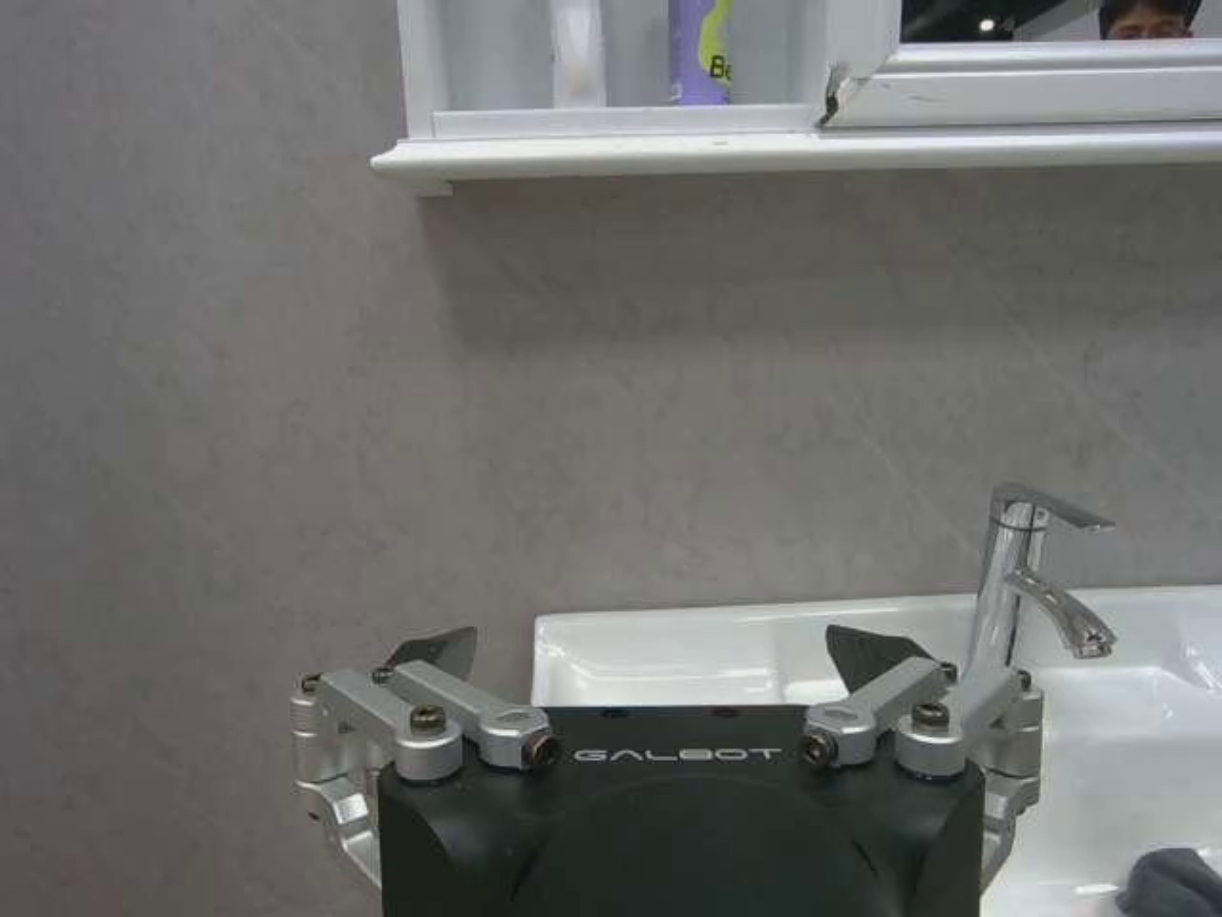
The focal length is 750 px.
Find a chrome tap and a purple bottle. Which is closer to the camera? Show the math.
Chrome tap: pixel (1020, 511), depth ≈ 58.6 cm
Purple bottle: pixel (701, 71), depth ≈ 51.9 cm
Comparison: 51.9 < 58.6
Answer: purple bottle
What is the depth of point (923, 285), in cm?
63.4
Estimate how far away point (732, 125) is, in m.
0.51
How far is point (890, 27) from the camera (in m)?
0.48
